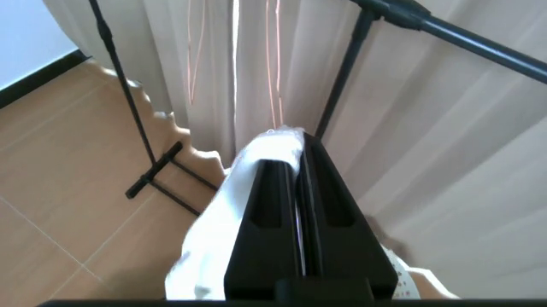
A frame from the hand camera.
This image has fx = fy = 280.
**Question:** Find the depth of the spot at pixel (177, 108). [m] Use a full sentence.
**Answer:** The spot at pixel (177, 108) sits 1.480 metres from the camera.

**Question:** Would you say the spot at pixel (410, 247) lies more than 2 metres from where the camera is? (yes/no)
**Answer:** No

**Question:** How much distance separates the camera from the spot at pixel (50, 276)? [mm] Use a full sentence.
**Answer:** Along the camera's viewing axis, the spot at pixel (50, 276) is 1186 millimetres out.

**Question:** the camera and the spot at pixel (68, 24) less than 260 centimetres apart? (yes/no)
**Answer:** Yes

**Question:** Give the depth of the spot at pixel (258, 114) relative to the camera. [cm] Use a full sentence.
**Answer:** The z-distance from the camera to the spot at pixel (258, 114) is 114.0 centimetres.

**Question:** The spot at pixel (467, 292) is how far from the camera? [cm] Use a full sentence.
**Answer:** The distance between the lens and the spot at pixel (467, 292) is 122.6 centimetres.

